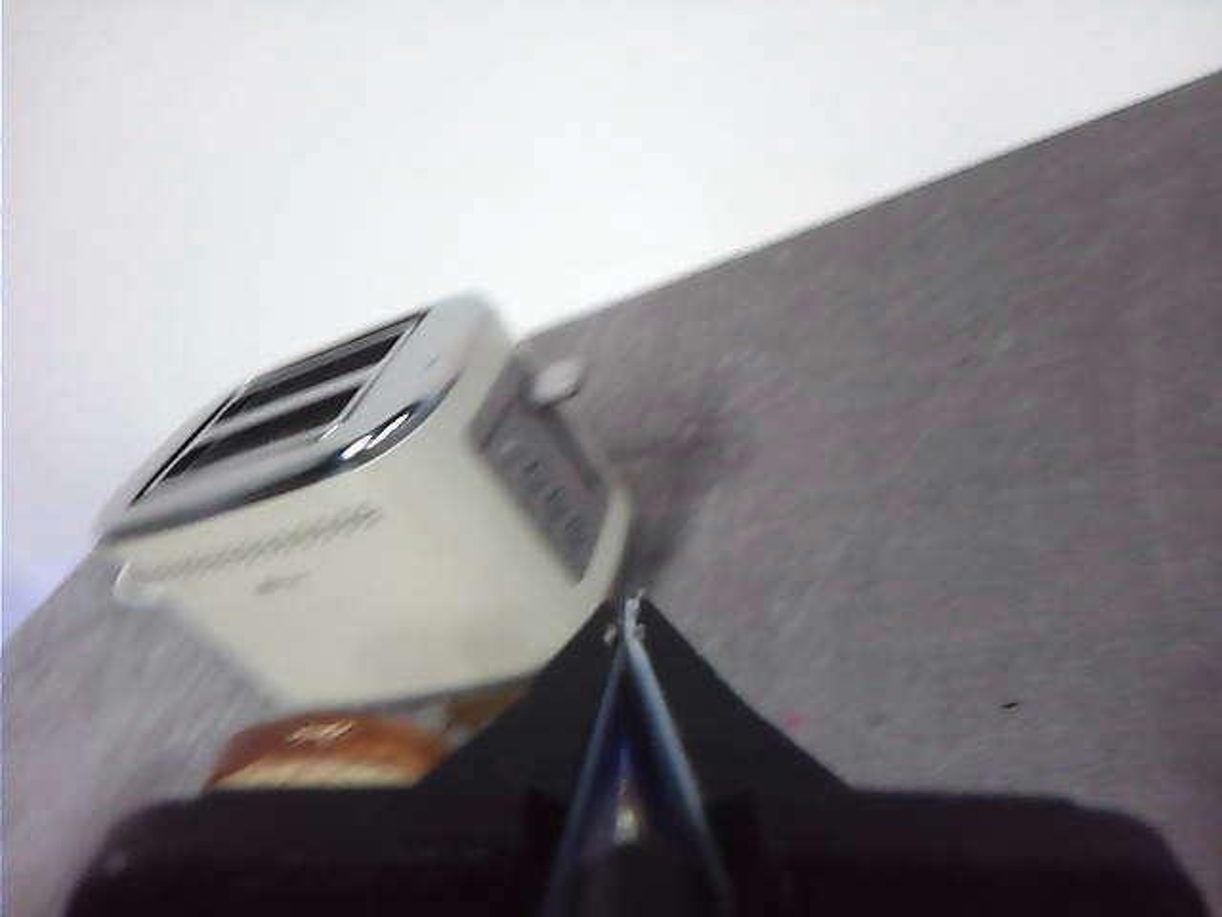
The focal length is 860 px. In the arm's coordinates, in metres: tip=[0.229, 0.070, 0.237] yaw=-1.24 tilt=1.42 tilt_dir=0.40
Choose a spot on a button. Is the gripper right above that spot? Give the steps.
Button: pixel (558, 383)
Going straight down, the gripper lands: below the image
Gap right in the image ~ -0.074 m
Gap up in the image ~ 0.305 m
Image right, in the arm's axes = (cos(yaw), sin(yaw)) = (cos(-1.24), sin(-1.24)) = (0.325, -0.946)
Image up, in the arm's axes = (-sin(yaw), cos(yaw)) = (0.946, 0.325)
Move = gap right * image right + gap up * image up = -0.074 * (0.325, -0.946) + 0.305 * (0.946, 0.325) = (0.264, 0.169) m
Goal = tip + move = (0.229, 0.070) + (0.264, 0.169) = (0.493, 0.239) m
Distance to move = sqrt(0.264**2 + 0.169**2) = 0.313 m
Lined up (within 0.02 m)? 0.313 >= 0.02, so no
